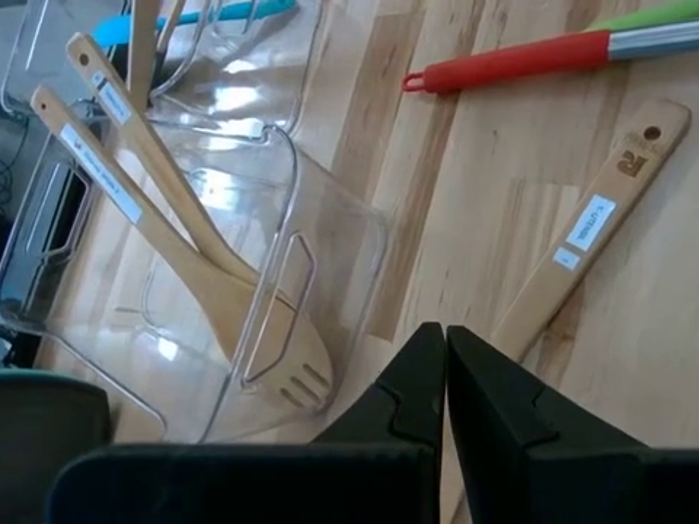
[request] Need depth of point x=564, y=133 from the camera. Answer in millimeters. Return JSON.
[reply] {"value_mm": 261}
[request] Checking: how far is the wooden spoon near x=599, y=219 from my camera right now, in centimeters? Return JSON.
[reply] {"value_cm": 23.3}
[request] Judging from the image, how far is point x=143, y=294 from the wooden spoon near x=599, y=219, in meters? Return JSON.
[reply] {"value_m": 0.384}
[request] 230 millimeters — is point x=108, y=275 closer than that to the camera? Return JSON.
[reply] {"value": false}
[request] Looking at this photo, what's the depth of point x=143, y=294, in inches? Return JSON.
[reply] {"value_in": 17.6}
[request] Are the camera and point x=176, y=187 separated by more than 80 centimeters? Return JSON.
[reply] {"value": false}
